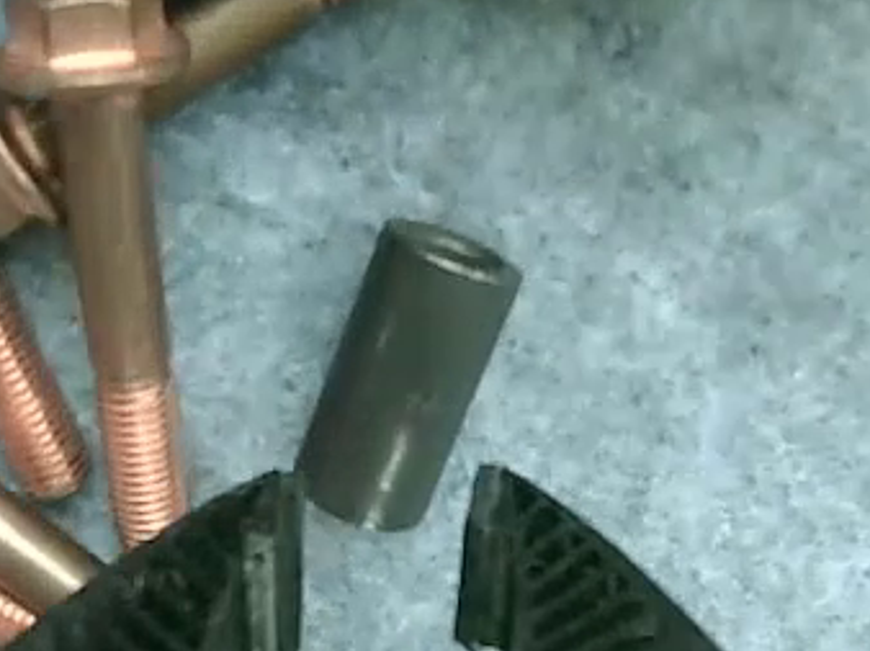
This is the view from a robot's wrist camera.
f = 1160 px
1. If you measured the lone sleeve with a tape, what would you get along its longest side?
3.7 cm.
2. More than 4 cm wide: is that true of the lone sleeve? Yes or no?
No.
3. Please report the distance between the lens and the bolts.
12.9 cm.
